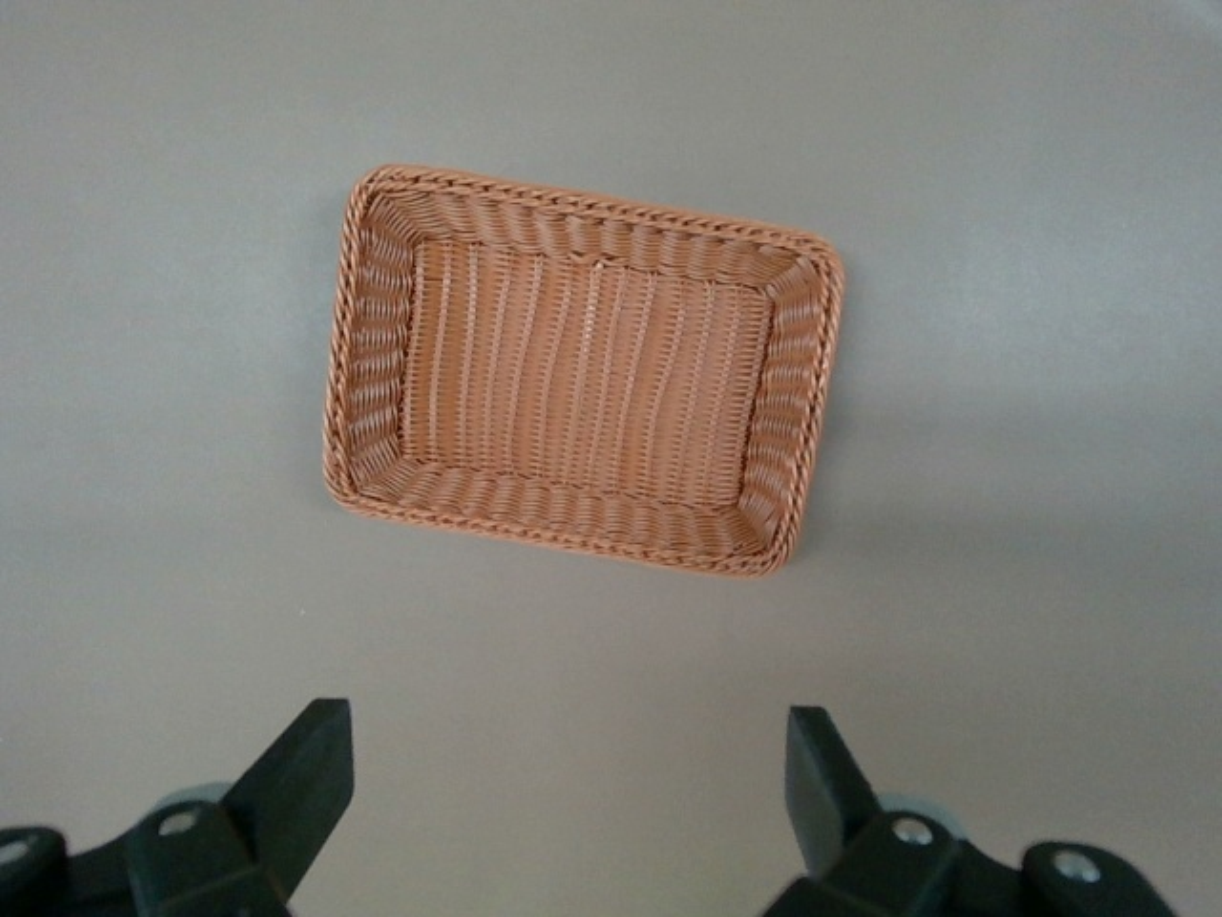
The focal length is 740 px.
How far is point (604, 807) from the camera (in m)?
0.636
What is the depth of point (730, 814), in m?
0.635
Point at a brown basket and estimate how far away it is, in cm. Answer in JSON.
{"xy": [569, 371], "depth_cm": 57.7}
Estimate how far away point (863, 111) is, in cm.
54.8
